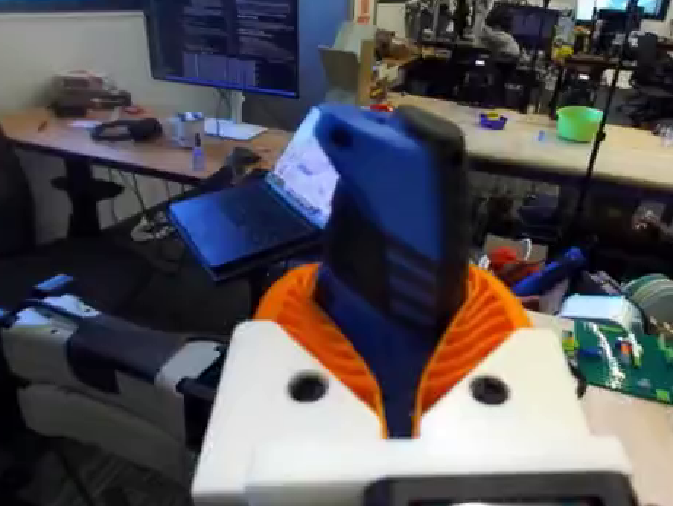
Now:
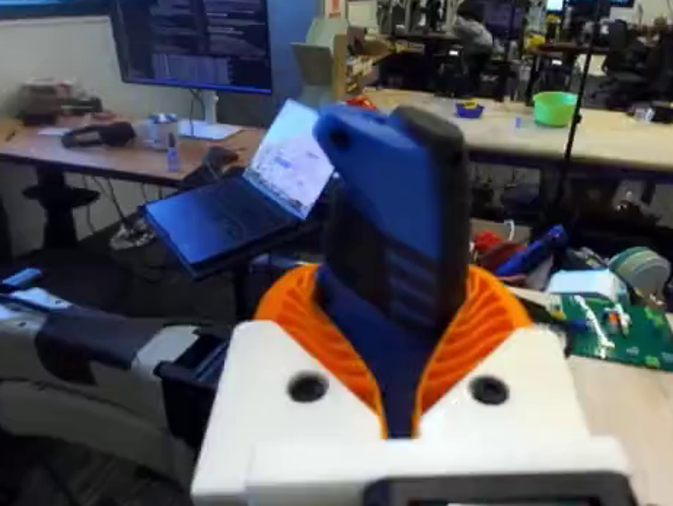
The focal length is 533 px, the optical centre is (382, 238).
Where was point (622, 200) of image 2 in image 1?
[642, 219]
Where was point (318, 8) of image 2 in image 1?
[347, 11]
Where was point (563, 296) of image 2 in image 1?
[576, 322]
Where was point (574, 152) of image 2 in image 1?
[596, 169]
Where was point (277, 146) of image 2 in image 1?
[301, 152]
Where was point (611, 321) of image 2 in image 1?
[623, 351]
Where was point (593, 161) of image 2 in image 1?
[615, 179]
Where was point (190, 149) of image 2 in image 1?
[214, 148]
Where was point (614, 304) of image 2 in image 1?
[627, 333]
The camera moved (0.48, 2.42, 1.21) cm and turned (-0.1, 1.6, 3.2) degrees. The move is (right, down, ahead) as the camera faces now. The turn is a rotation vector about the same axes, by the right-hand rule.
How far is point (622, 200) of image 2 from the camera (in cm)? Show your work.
In image 1: (642, 219)
Lens distortion: small
Without the rotation = (642, 219) rotated by (0.1, -1.6, -3.2) degrees = (622, 204)
Disparity in y = 204 - 200 = 4 px, too small to triangulate
Depth: about 237.9 cm
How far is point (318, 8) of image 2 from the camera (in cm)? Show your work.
In image 1: (347, 11)
Lens distortion: small
Without the rotation = (347, 11) rotated by (0.1, -1.6, -3.2) degrees = (319, 12)
Disparity in y = 12 - 8 = 4 px, too small to triangulate
Depth: about 276.3 cm
